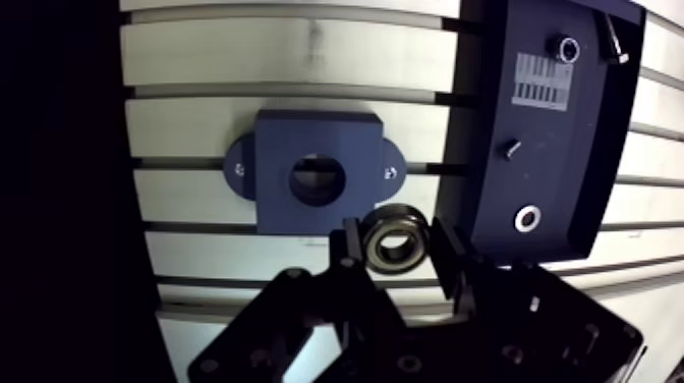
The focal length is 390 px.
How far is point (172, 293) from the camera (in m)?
0.298
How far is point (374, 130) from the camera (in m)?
0.225
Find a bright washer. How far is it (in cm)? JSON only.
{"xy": [527, 218], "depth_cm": 28.1}
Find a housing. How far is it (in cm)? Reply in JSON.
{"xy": [276, 153], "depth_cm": 22.7}
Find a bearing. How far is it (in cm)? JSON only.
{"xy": [395, 226], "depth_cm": 17.1}
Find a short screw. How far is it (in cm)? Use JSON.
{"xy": [508, 149], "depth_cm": 24.9}
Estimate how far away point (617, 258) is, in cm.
32.2
